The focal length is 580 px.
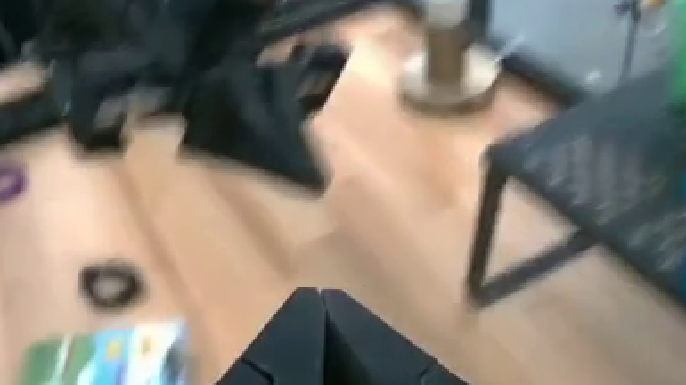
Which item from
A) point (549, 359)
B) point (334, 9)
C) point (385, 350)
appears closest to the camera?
point (385, 350)

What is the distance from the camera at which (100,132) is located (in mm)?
271

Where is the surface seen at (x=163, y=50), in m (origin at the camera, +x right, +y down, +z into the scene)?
(-0.096, -0.075, 0.300)

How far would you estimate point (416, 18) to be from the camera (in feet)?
2.371

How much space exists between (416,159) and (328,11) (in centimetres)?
28.8

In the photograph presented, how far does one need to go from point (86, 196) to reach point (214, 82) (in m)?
0.306

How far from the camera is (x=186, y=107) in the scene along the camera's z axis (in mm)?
293

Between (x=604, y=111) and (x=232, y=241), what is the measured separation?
0.284 m

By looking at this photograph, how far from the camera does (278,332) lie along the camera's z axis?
8.3 cm

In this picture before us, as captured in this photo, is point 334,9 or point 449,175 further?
point 334,9

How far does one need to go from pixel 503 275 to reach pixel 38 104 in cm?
52.0

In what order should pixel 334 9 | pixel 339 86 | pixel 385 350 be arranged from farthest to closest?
pixel 334 9
pixel 339 86
pixel 385 350

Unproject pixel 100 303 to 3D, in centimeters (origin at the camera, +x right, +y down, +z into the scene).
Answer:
(-19.0, 8.7, 43.1)

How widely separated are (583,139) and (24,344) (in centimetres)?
40.4

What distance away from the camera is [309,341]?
3.16 inches

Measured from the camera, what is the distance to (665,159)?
1.014 ft

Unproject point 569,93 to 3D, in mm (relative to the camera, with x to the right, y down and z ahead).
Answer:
(207, -91, 566)

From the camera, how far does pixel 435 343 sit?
0.394m

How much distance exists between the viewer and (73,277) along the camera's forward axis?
45.5 centimetres

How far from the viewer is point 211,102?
29.0 cm

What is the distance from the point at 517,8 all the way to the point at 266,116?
2.385m

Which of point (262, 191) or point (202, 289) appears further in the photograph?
point (262, 191)

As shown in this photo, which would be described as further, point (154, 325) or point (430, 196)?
point (430, 196)
